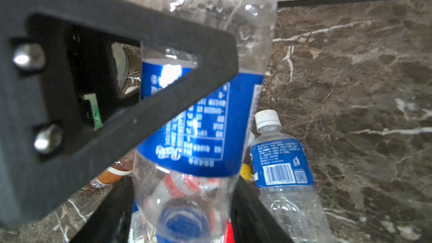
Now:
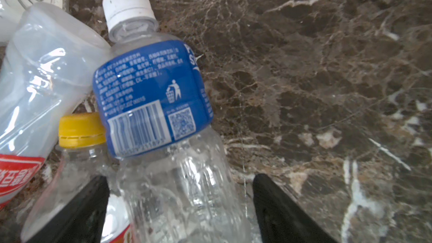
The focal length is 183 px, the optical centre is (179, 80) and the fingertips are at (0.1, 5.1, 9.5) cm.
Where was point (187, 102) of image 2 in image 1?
[303, 168]
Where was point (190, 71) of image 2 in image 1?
[303, 155]
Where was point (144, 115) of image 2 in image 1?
[282, 168]
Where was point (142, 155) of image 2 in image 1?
[282, 186]
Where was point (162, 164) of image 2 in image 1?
[290, 194]
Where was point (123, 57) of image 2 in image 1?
[273, 141]
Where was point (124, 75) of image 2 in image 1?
[274, 149]
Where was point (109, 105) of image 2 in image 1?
[265, 160]
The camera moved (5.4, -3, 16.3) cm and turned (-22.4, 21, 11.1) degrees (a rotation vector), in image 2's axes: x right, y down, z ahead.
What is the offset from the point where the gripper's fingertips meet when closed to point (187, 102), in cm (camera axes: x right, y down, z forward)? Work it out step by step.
Same point in image 1: (303, 168)
Lens distortion: small
With the camera's turn undone = (303, 168) rotated by (22.4, -21, -11.1) degrees = (221, 70)
Disparity in x = 221 − 187 = 34 px
Pixels from centre = 221 − 179 = 42 px
Depth = (focal length × move right − pixels from centre × move ahead) ÷ disparity = (183 × 5.4 − 42 × 16.3) ÷ 34 = (988.2 − 684.6) ÷ 34 = 303.6 ÷ 34 = 8.9 cm
Right of the camera = (x − centre x) × depth ÷ focal length = (187 − 179) × 8.9 ÷ 183 = 0.4 cm
Down from the camera = (y − centre y) × depth ÷ focal length = (102 − 80) × 8.9 ÷ 183 = 1.1 cm
Offset = (right, down, depth) − fingertips = (0.4, 1.1, 8.9) − (0.1, 5.1, 9.5) = (0.3, -4.0, -0.6) cm
Between the fingers? no
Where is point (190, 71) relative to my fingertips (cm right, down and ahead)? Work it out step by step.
Same point in image 1: (303, 155)
Lens distortion: small
With the camera's turn undone = (303, 155) rotated by (22.4, -21, -11.1) degrees = (221, 60)
Disparity in x = 221 − 190 = 31 px
Pixels from centre = 221 − 179 = 42 px
Depth = (focal length × move right − pixels from centre × move ahead) ÷ disparity = (183 × 5.4 − 42 × 16.3) ÷ 31 = (988.2 − 684.6) ÷ 31 = 303.6 ÷ 31 = 9.8 cm
Right of the camera = (x − centre x) × depth ÷ focal length = (190 − 179) × 9.8 ÷ 183 = 0.6 cm
Down from the camera = (y − centre y) × depth ÷ focal length = (71 − 80) × 9.8 ÷ 183 = -0.5 cm
Offset = (right, down, depth) − fingertips = (0.6, -0.5, 9.8) − (0.1, 5.1, 9.5) = (0.5, -5.6, 0.3) cm
Between the fingers? no
